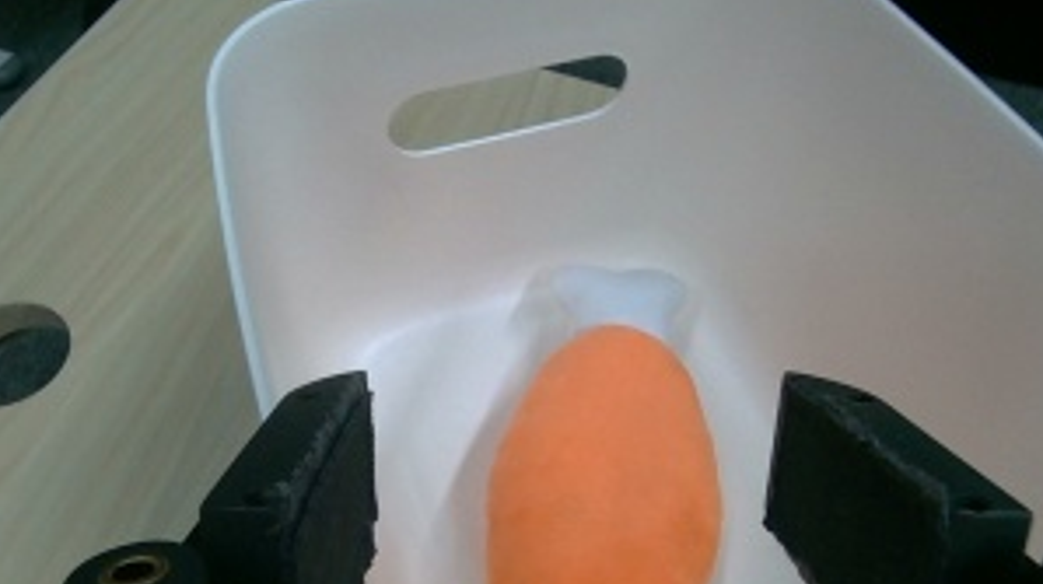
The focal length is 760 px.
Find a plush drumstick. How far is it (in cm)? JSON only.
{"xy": [603, 487], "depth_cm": 23.3}
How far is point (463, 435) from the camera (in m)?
0.29
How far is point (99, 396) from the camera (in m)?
0.29
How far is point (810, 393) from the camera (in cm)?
9.4
